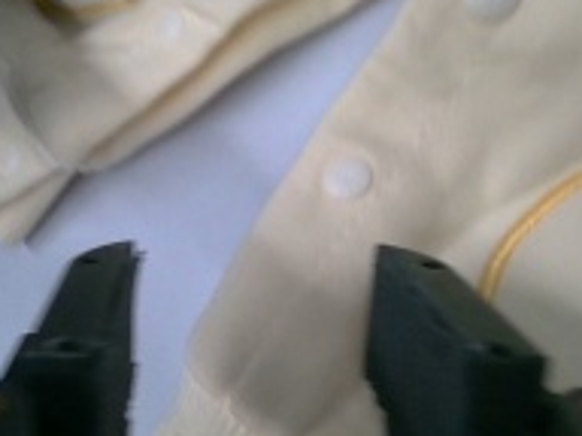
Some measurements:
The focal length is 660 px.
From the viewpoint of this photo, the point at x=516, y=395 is 7.2 centimeters away.
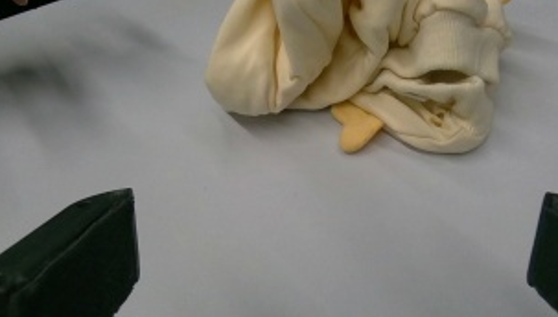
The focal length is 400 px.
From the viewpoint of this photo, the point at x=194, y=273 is 18.7 centimeters away.
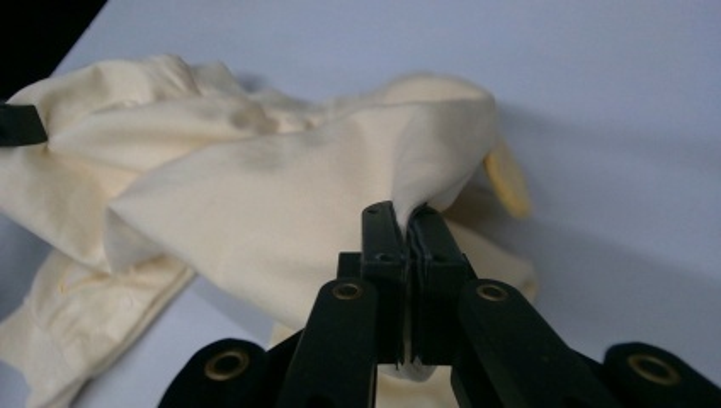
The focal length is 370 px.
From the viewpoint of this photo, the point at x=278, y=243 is 12.5 centimeters away.
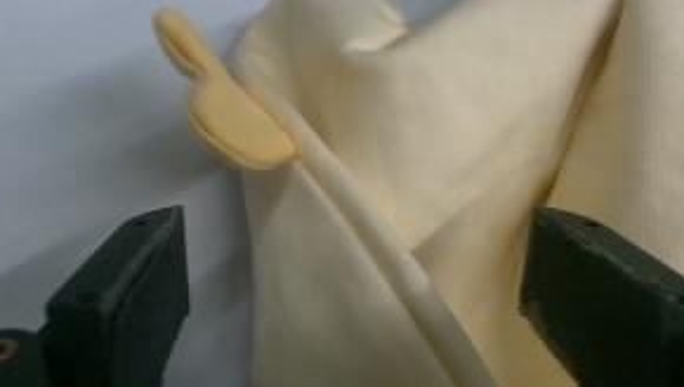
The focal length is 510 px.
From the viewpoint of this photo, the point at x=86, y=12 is 14.3 centimeters away.
